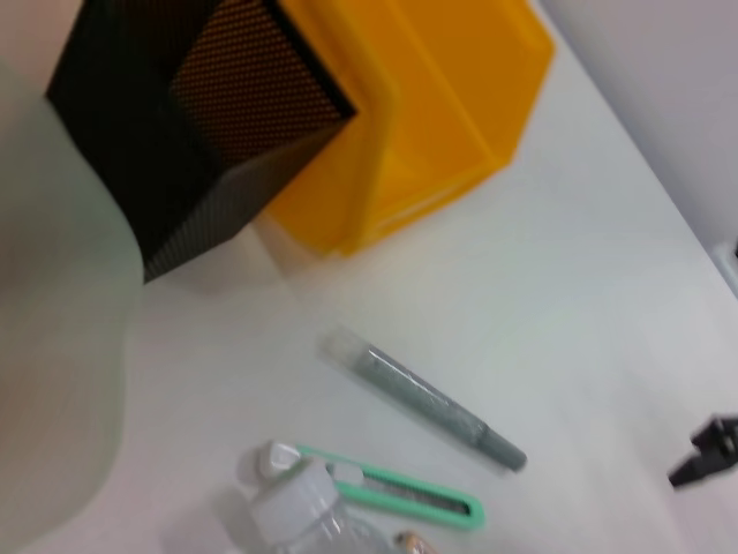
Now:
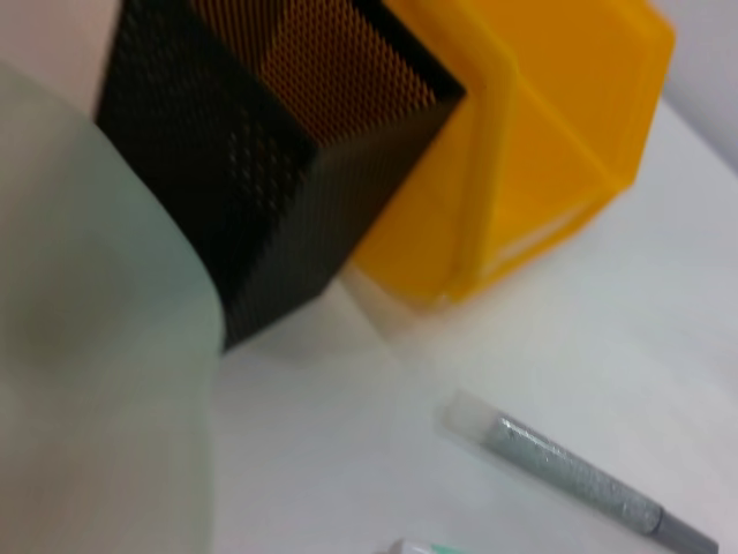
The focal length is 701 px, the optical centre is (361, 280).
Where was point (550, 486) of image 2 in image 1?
[401, 403]
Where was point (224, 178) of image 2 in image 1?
[153, 166]
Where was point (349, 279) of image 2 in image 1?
[260, 224]
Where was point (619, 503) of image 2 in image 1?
[453, 420]
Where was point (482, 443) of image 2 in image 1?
[352, 369]
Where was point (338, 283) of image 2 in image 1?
[250, 227]
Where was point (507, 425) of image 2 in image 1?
[374, 355]
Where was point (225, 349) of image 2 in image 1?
[148, 282]
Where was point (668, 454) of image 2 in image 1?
[503, 383]
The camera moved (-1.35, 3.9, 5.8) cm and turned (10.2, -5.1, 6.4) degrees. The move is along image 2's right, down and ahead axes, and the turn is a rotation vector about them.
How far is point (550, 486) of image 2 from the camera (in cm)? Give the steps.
Match in image 1: (401, 403)
Lens distortion: small
Without the rotation = (401, 403) rotated by (-10.2, 5.1, -6.4) degrees = (489, 530)
Disparity in x = 489 − 550 = -61 px
Pixels from centre = 489 − 361 = 128 px
Depth = (focal length × move right − pixels from centre × move ahead) ÷ disparity = (701 × (-1.35) − 128 × 5.8) ÷ (-61) = (-946.35 − 742.4) ÷ (-61) = -1688.75 ÷ (-61) = 27.7 cm
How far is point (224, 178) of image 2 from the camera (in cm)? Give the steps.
Match in image 1: (153, 166)
Lens distortion: small
Without the rotation = (153, 166) rotated by (-10.2, 5.1, -6.4) degrees = (217, 312)
Disparity in y = 312 − 178 = 134 px
Pixels from centre = 312 − 280 = 32 px
Depth = (focal length × move down − pixels from centre × move ahead) ÷ disparity = (701 × 3.9 − 32 × 5.8) ÷ 134 = (2733.9 − 185.6) ÷ 134 = 2548.3 ÷ 134 = 19.0 cm
